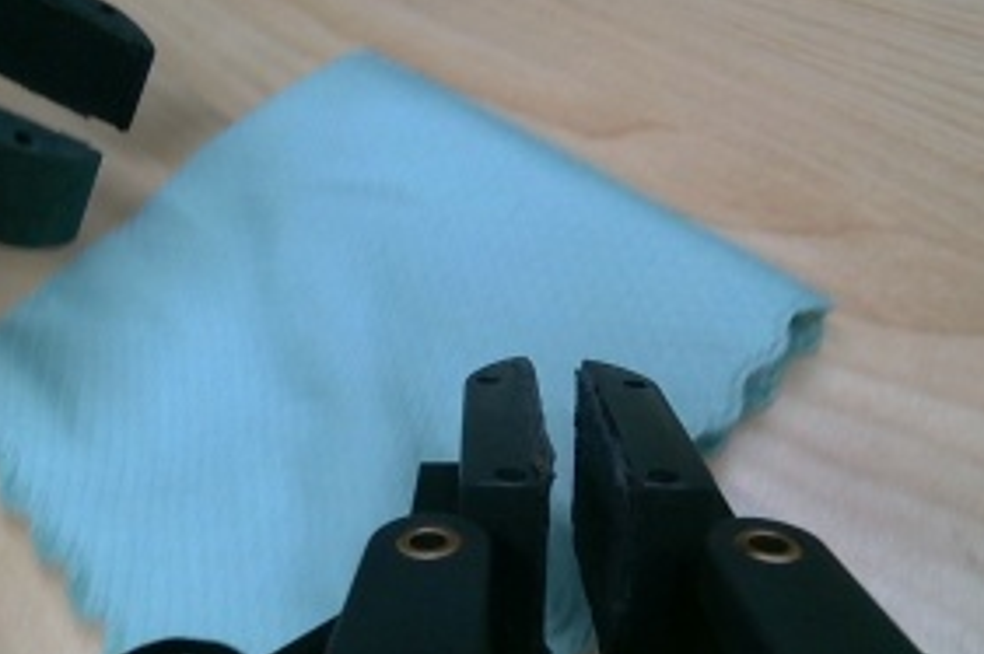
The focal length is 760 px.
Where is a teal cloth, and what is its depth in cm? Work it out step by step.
Location: (201, 403)
Endpoints: (89, 618), (654, 204)
Apparent size = √((654 - 89)² + (618 - 204)²) = 700 px
True size ≈ 12.1 cm
Depth = focal length × true size / apparent size = 760 × 12.1 / 700 = 13.1 cm
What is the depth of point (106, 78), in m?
0.162
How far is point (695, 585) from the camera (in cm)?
7.2
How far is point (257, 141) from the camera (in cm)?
16.8
